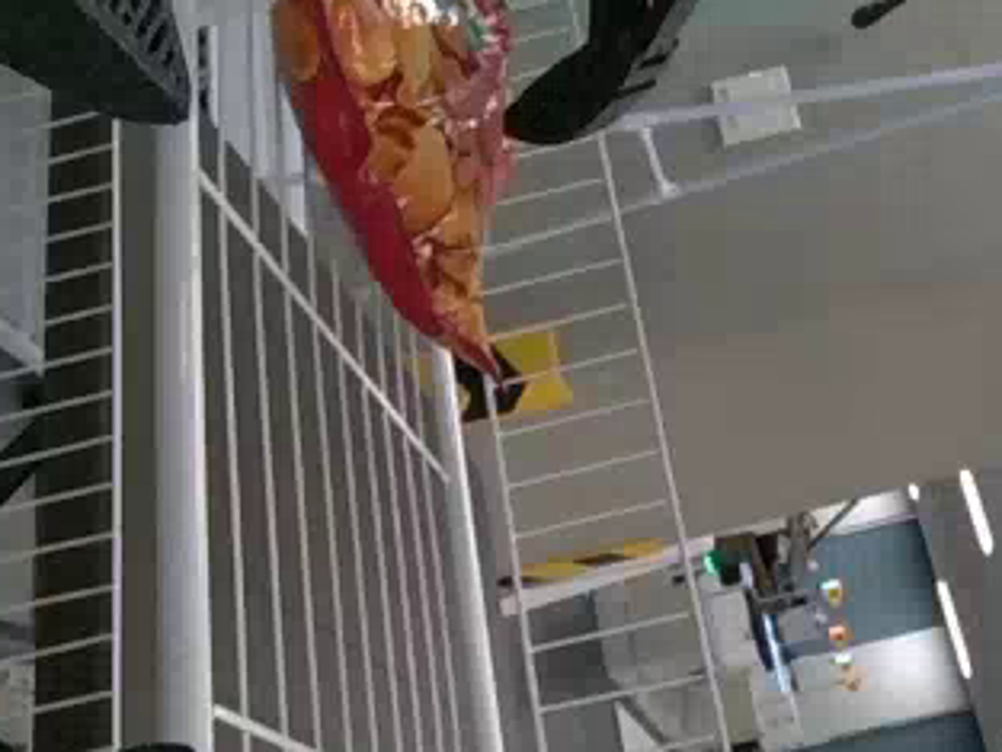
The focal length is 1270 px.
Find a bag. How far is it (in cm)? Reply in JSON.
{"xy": [392, 116], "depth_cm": 45.0}
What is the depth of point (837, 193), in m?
1.838
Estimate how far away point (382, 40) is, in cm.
44.6
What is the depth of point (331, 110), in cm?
44.3
